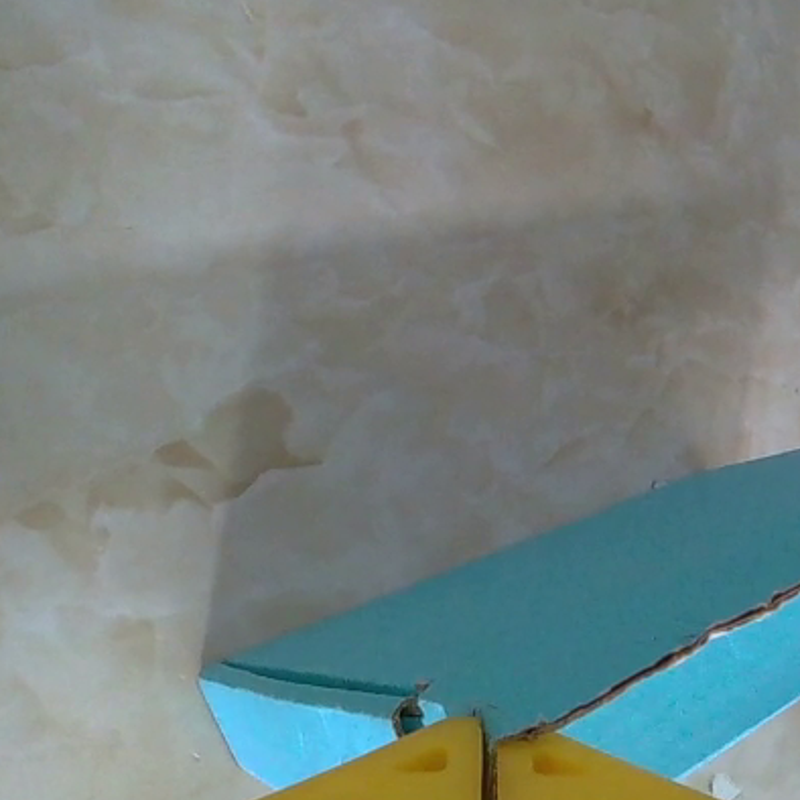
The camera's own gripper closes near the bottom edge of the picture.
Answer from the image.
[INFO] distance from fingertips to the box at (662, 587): 6.6 cm
